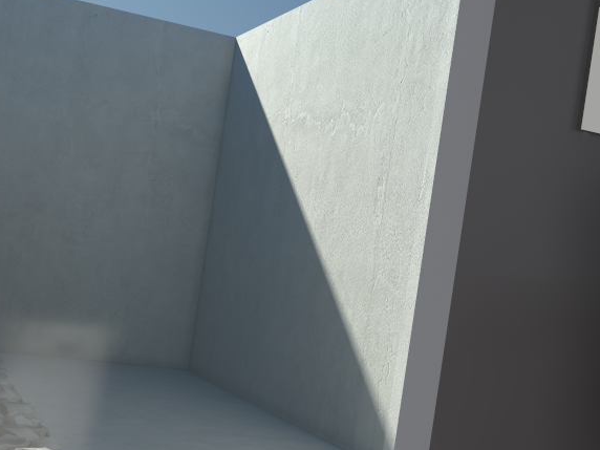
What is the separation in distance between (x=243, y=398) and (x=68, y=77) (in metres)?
0.56

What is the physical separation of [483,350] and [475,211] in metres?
0.22

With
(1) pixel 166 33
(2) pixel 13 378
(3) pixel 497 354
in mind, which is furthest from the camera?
(3) pixel 497 354

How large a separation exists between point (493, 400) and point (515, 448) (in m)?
0.09

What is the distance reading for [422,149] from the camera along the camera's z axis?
1.57 m

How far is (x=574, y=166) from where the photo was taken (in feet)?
5.11

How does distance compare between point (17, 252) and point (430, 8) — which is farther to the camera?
point (430, 8)

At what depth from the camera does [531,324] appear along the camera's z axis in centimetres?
153

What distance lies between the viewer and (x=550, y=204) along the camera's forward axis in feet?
5.05

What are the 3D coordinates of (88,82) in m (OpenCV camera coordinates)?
(-0.31, -0.21, 1.33)

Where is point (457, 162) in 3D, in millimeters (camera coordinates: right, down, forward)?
(249, -99, 1508)

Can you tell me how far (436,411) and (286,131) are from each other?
19.5 inches

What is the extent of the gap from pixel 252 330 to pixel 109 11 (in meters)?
0.53

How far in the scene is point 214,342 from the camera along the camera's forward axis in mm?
1421

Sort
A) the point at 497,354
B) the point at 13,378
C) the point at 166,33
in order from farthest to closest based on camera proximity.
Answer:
the point at 497,354
the point at 166,33
the point at 13,378

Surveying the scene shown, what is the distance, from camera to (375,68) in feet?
5.03

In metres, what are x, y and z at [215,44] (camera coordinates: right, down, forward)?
(-0.13, -0.27, 1.42)

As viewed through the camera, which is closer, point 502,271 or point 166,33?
point 166,33

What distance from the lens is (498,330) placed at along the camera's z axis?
4.93 feet

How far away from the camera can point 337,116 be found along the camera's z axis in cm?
151

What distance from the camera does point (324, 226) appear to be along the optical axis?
1498mm

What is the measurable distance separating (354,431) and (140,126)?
0.61 metres

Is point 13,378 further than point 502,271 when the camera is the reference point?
No
